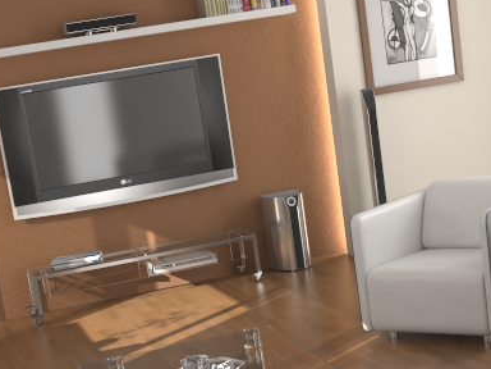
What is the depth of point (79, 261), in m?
7.69
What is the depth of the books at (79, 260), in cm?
769.5
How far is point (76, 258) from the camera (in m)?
7.68
